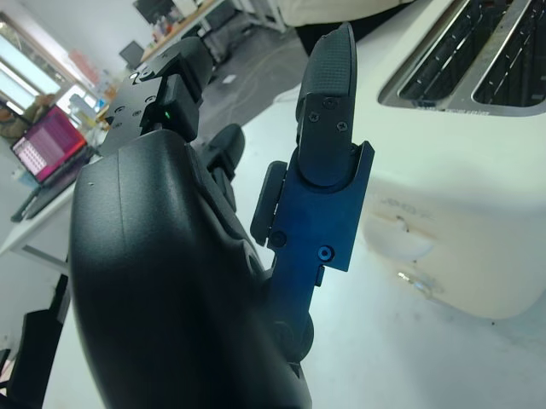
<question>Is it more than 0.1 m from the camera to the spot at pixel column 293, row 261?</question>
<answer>No.</answer>
